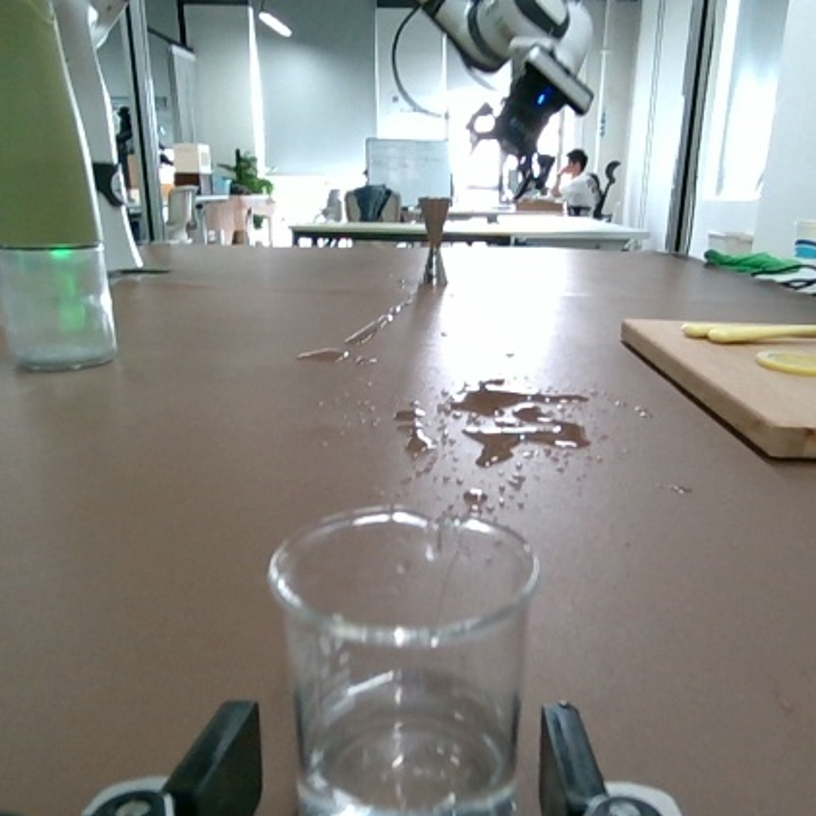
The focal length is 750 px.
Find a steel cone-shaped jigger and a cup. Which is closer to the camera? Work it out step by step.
Steel cone-shaped jigger: at (434, 207), depth ≈ 93.2 cm
Cup: at (403, 604), depth ≈ 18.2 cm
Compare the depths: 18.2 < 93.2
Closer: cup
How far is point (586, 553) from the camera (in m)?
0.274
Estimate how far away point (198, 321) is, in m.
0.727
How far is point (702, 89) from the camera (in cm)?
152.7
